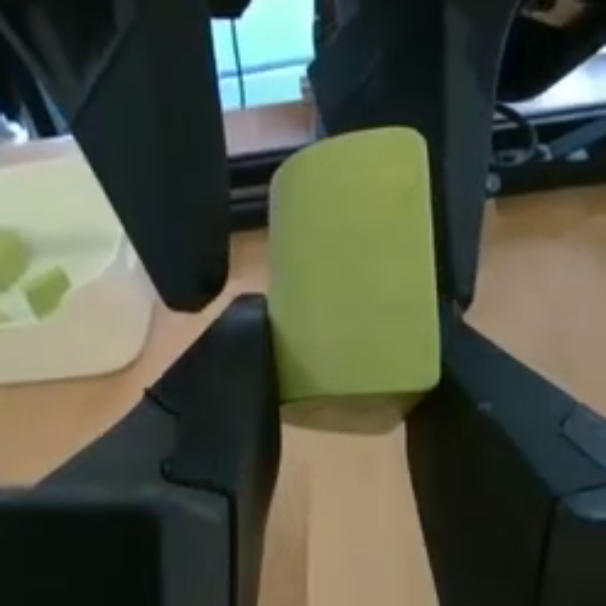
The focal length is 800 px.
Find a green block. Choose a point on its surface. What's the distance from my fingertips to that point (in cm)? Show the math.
Where the fingertips would meet: pixel (339, 337), depth ≈ 11.0 cm
Green block: pixel (356, 268), depth ≈ 9.3 cm
Ahead = object depth − fingertip depth = 9.3 − 11.0 = -1.7 cm
Right of the fingertips ≈ 0.1 cm
Down from the fingertips ≈ -1.1 cm
Distance = √(ahead² + right² + down²) = √((-1.7)² + 0.1² + (-1.1)²) = 2.0 cm
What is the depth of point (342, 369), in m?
0.090
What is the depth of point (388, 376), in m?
0.089
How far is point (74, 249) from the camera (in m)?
0.609
